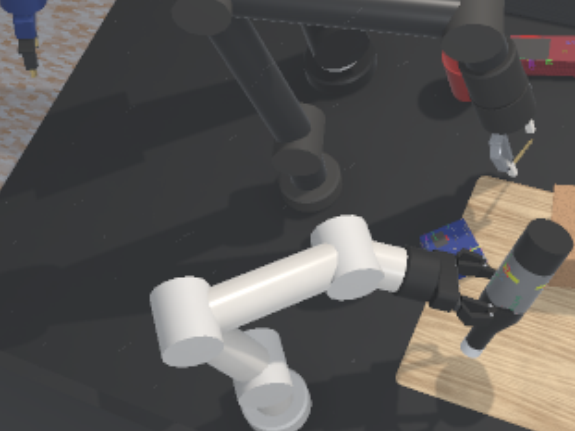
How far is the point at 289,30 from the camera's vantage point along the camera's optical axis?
1.877m

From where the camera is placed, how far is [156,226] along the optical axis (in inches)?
67.71

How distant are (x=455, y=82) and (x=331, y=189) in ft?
0.834

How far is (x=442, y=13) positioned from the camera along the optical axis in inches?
52.00

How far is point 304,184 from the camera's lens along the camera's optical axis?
5.402 feet

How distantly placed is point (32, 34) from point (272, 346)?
55.4 cm

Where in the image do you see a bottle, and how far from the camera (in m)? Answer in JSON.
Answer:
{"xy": [520, 278], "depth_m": 1.346}

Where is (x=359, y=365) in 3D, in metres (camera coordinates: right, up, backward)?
(0.104, -0.216, -1.537)

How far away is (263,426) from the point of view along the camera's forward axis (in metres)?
1.477

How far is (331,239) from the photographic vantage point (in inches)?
52.90

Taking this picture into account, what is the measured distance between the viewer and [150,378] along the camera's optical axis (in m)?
1.583

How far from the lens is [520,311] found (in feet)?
4.547

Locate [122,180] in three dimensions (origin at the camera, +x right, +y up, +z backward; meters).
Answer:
(-0.276, 0.059, -1.779)
